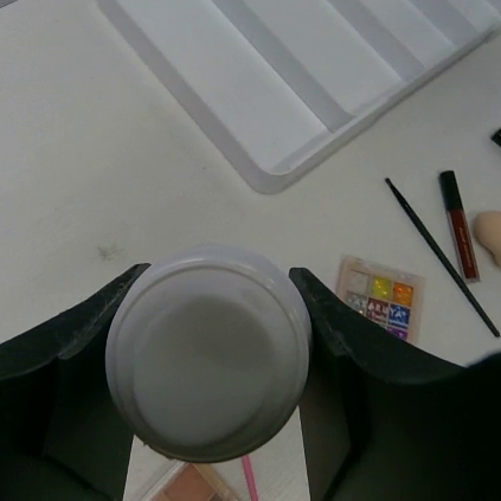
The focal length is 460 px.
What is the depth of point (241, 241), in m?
0.383
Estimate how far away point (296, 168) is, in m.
0.370
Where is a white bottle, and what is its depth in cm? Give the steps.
Location: (210, 365)
Edge pixels: (208, 245), (208, 462)
Span in the image = 462 − 245 = 217 px
True span ≈ 4.1 cm
Depth = focal length × true span ÷ span in the image = 460 × 4.1 ÷ 217 = 8.7 cm
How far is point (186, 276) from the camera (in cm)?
8.8
